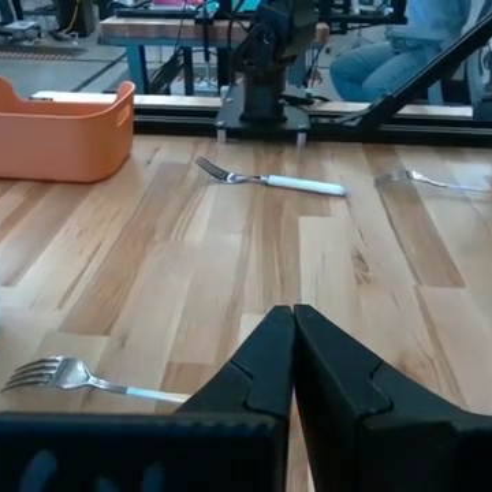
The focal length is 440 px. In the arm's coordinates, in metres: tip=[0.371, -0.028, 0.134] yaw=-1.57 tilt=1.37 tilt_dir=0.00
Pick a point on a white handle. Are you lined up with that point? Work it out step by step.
White handle: at (317, 186)
Spot straight below the gripper: below the picture
Error right in the picture ≈ 0.058 m
Error up in the picture ≈ 0.360 m
Picture right, in the arm's axes = (cos(yaw), sin(yaw)) = (cos(-1.57), sin(-1.57)) = (0.001, -1.000)
Picture up, in the arm's axes = (-sin(yaw), cos(yaw)) = (1.000, 0.001)
Move = error right × picture right + error up × picture up = 0.058 × (0.001, -1.000) + 0.360 × (1.000, 0.001) = (0.360, -0.058) m
Target = tip + move = (0.371, -0.028) + (0.360, -0.058) = (0.731, -0.086) m
Distance to move = √(0.360² + (-0.058)²) = 0.365 m
Lined up (within 0.02 m)? 0.365 ≥ 0.02, so no
